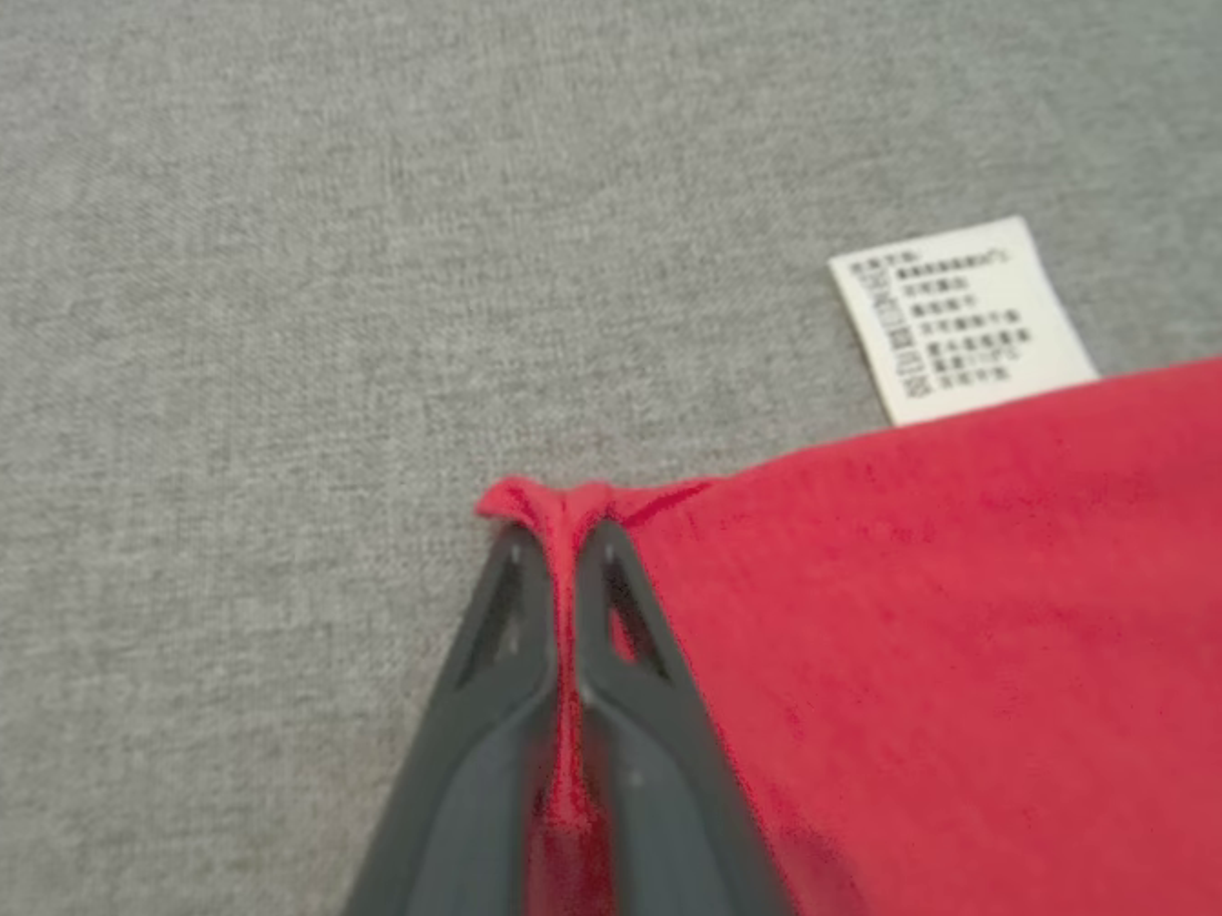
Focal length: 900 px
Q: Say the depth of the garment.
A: 9.3 centimetres
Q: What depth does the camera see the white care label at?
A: 11.5 centimetres
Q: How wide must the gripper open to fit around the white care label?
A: 2.7 centimetres
